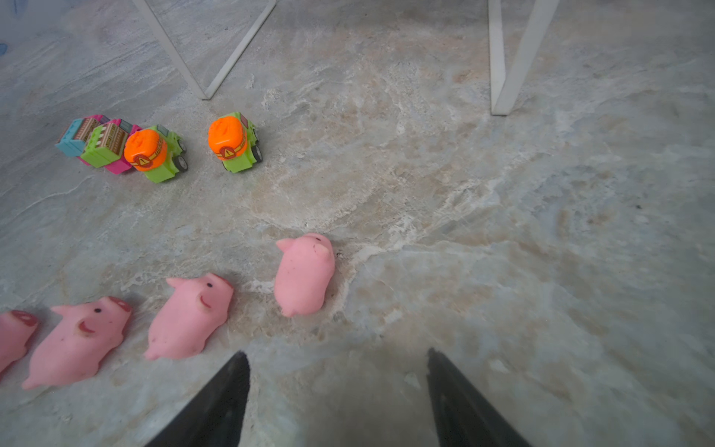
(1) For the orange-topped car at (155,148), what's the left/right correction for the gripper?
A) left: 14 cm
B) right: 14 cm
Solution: A) left: 14 cm
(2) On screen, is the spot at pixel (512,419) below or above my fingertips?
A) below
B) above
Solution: A) below
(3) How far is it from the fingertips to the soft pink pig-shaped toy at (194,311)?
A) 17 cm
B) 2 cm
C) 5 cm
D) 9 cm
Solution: D) 9 cm
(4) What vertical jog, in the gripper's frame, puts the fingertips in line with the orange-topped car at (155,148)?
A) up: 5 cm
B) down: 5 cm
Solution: A) up: 5 cm
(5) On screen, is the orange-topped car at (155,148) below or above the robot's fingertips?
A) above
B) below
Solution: A) above
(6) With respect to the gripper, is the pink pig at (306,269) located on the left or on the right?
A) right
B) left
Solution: B) left
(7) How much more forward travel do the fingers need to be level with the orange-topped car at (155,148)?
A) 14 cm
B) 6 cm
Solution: A) 14 cm
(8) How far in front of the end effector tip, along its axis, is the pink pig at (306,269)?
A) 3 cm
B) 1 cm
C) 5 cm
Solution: C) 5 cm
